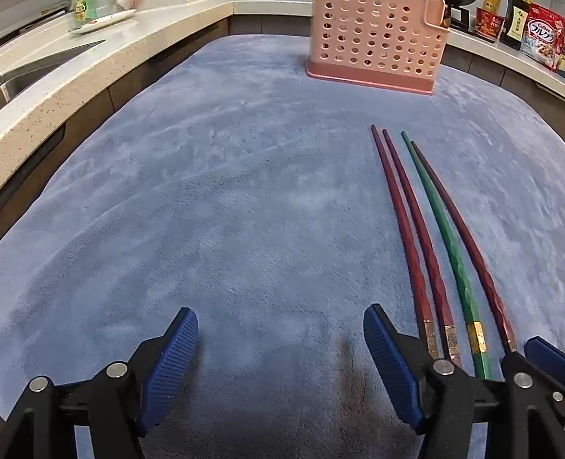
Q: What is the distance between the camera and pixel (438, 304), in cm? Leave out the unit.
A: 15.4
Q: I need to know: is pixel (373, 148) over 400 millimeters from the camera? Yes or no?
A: no
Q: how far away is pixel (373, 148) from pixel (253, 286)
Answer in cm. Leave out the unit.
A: 16.8
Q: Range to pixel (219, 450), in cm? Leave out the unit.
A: 10.5
